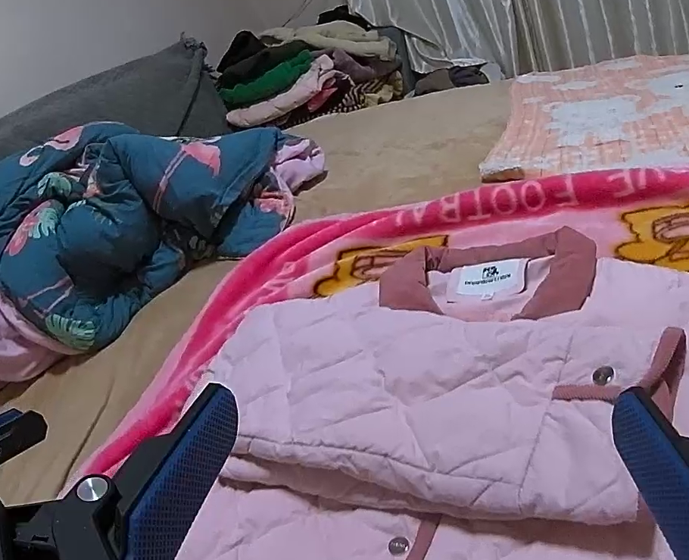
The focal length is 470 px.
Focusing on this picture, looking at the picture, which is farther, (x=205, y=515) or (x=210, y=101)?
(x=210, y=101)

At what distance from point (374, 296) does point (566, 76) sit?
3.950 feet

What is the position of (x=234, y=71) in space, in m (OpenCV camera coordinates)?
(-0.576, -1.007, 2.094)

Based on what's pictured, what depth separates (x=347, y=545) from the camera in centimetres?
28.2

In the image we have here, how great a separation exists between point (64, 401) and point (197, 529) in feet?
1.762

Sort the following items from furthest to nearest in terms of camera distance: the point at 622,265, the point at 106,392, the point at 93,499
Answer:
the point at 106,392 → the point at 622,265 → the point at 93,499

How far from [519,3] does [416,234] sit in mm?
2163

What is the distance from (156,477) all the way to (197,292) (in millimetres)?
816

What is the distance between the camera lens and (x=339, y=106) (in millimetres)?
2080

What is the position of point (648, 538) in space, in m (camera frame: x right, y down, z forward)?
(0.164, 0.152, 0.192)

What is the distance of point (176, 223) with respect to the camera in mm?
948

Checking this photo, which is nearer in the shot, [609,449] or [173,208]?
[609,449]

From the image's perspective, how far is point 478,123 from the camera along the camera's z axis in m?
1.115

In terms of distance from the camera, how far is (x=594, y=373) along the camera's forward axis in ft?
0.861

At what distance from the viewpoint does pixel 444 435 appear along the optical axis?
0.908ft

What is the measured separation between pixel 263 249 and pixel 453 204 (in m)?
0.322

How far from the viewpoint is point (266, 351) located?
17.52 inches

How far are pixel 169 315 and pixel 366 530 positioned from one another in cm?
63.9

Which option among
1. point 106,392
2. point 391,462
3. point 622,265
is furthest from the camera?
point 106,392

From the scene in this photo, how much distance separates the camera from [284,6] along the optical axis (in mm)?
2645

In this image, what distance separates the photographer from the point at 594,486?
201 mm

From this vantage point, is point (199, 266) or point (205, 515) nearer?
point (205, 515)

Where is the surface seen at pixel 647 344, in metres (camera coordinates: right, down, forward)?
(0.191, 0.044, 0.250)
